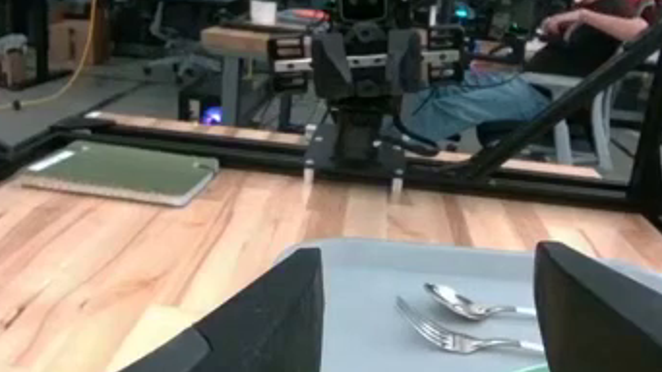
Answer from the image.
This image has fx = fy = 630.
the fork at 453,341 offset left or right of the gripper	5.1 cm to the right
the spoon at 450,299 offset left or right of the gripper	5.4 cm to the right
forward gap from the jaw tips along the approach axis to the spoon at 450,299	33.6 cm
the fork at 453,341 depth along approach from the jaw tips	28.5 cm
